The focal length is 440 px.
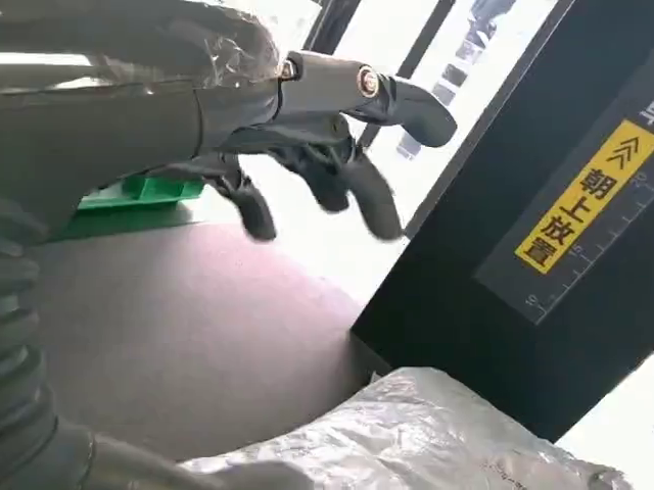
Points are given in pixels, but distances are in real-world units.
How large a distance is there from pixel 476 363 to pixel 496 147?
0.14 metres

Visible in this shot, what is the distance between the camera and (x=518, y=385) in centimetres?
26.5

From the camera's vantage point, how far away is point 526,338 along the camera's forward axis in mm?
260

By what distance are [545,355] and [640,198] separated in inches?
4.02

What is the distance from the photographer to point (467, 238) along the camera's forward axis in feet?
0.90

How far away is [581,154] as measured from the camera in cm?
23.5

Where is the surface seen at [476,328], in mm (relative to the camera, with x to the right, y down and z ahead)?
(95, 53, 275)

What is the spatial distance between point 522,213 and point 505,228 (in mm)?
13

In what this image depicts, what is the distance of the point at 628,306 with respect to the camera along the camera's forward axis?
0.23 meters

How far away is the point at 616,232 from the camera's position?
230 millimetres

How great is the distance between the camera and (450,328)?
0.28 m

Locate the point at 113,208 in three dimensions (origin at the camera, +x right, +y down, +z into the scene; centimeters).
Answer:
(-16.0, -2.7, 33.2)

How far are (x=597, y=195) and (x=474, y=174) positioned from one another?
68 millimetres

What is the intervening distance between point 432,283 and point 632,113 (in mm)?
145

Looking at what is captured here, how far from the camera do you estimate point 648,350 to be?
22.8 cm

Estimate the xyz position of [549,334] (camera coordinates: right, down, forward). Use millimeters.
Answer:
(131, 53, 253)

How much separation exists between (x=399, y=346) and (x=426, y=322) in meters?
0.03

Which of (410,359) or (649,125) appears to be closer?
(649,125)

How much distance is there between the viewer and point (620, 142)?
0.23 meters
